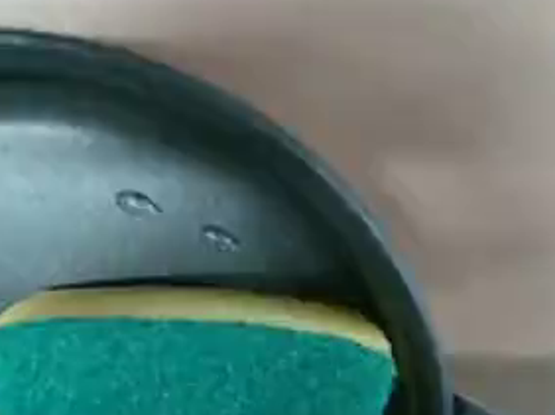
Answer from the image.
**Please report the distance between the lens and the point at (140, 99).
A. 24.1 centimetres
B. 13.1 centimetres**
B

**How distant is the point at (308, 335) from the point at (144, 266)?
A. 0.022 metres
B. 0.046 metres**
B

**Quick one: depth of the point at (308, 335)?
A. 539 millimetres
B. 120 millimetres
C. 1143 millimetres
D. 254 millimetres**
B

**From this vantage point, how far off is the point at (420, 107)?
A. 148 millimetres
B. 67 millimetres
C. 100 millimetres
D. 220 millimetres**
A

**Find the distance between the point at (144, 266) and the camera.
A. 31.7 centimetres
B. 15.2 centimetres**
B

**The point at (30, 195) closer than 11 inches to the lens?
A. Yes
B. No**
A

